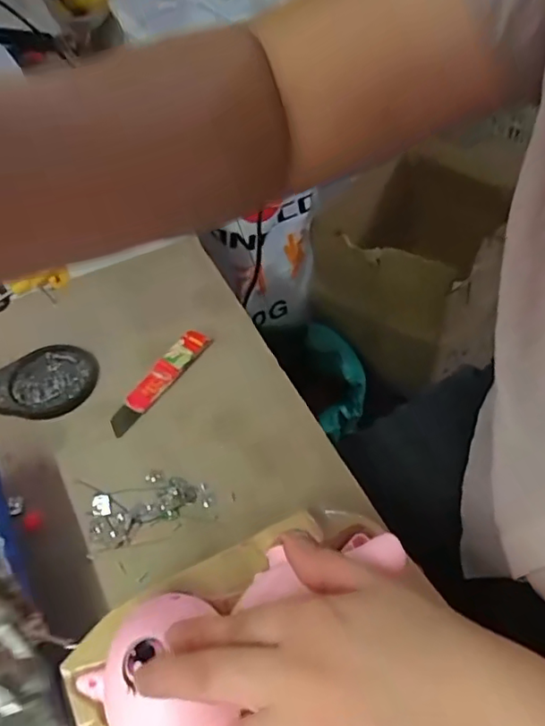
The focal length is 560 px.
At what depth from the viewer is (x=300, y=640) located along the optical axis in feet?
0.653

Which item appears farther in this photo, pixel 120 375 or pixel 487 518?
pixel 120 375

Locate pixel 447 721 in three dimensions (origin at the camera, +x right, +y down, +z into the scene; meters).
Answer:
(0.053, 0.108, 0.168)

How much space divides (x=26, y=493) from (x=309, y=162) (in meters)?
0.295

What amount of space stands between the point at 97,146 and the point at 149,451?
26.5 cm

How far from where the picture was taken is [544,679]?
175 mm

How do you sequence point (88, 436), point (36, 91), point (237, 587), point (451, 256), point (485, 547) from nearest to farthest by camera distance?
point (36, 91)
point (237, 587)
point (485, 547)
point (88, 436)
point (451, 256)

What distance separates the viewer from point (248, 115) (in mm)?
234

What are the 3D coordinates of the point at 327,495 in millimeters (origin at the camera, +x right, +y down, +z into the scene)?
(35, 86, 363)

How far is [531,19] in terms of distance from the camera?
8.06 inches

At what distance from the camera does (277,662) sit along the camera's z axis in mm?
197

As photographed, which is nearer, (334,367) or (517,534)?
(517,534)

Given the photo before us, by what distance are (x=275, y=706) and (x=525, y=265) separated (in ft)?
0.657

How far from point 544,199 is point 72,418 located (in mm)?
352

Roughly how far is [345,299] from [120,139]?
0.801 metres

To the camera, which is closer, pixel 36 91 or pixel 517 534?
pixel 36 91

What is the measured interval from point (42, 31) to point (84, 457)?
793mm

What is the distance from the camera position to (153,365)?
1.489 ft

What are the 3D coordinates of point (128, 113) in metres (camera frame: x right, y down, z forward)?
(-0.049, -0.085, 0.194)

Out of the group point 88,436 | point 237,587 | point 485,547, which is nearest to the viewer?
point 237,587

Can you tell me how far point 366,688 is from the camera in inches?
7.03

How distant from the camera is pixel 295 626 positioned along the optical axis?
0.674 feet

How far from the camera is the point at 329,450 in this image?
15.23 inches
